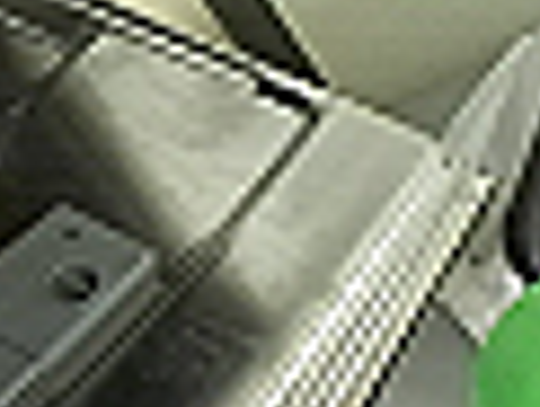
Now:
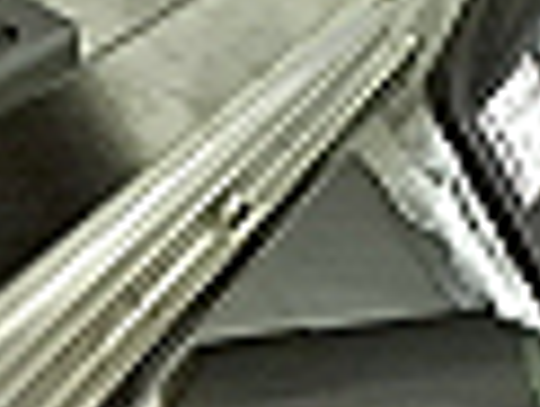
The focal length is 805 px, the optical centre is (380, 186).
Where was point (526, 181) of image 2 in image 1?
out of view
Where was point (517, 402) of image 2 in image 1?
out of view
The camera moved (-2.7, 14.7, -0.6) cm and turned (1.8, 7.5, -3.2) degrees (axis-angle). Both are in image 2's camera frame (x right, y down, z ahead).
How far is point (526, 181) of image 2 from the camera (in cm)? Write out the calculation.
Match in image 1: out of view, so can't triangulate
Depth by eye ≈ 71.7 cm
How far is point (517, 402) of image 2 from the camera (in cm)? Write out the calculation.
Match in image 1: out of view, so can't triangulate
Depth by eye ≈ 83.7 cm
